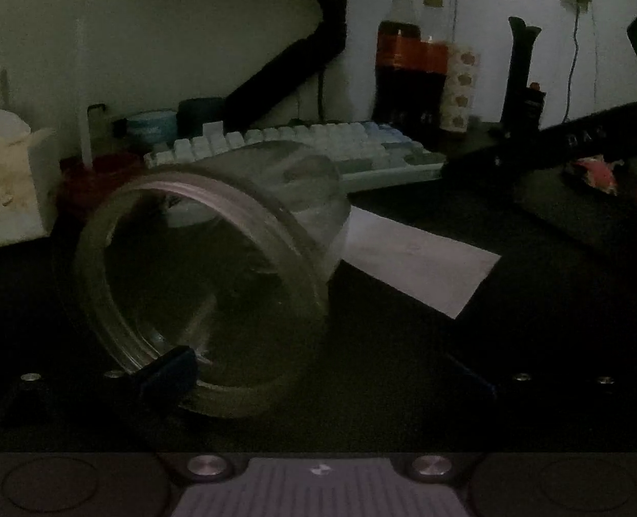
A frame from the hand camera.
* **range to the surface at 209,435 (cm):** 13
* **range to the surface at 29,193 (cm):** 23
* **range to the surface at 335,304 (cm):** 21
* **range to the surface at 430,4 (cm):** 47
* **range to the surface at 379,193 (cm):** 36
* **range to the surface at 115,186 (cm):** 29
